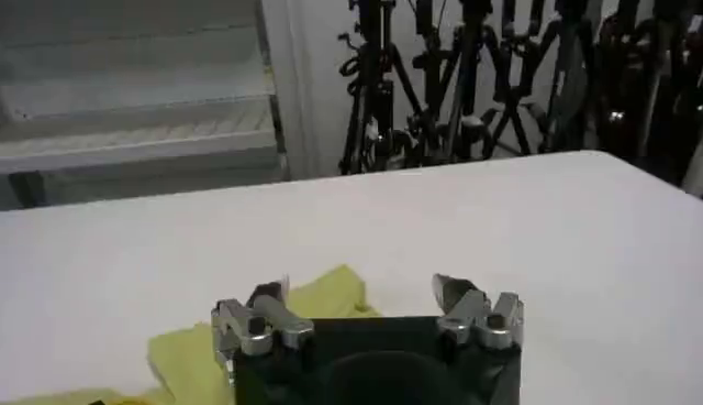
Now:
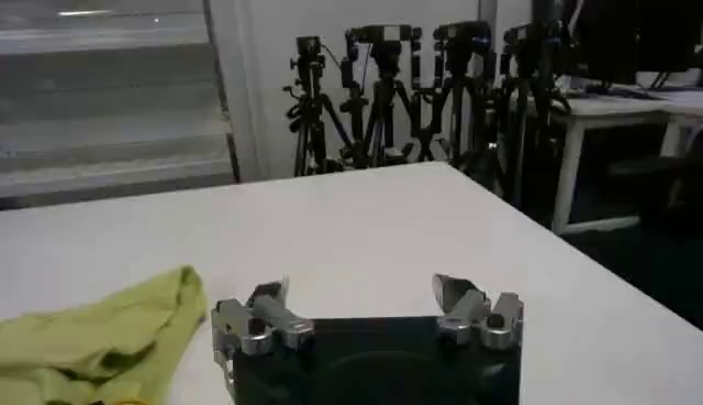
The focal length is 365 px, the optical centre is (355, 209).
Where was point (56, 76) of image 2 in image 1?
[71, 23]
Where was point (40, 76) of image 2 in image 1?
[53, 23]
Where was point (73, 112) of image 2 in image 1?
[93, 68]
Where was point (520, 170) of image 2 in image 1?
[643, 147]
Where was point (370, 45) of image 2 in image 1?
out of view
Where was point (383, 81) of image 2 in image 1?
[468, 27]
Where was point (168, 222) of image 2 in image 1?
[185, 255]
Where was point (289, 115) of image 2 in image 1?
[342, 71]
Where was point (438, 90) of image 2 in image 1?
[534, 39]
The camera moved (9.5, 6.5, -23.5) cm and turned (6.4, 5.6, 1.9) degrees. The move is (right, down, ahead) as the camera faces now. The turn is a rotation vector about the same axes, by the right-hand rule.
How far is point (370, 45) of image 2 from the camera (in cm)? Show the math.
Match in image 1: out of view, so can't triangulate
Estimated depth ≈ 127.7 cm
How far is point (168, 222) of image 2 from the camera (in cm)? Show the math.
Match in image 1: (185, 255)
Lens distortion: small
With the camera's turn undone = (185, 255) rotated by (-6.4, -5.6, -1.9) degrees = (137, 308)
Disparity in y = 308 - 222 = 86 px
Pixels from centre = 308 - 209 = 99 px
Depth = (focal length * move down - pixels from centre * move ahead) / disparity = (365 * 6.5 - 99 * (-23.5)) / 86 = (2372.5 - (-2326.5)) / 86 = 4699 / 86 = 54.6 cm
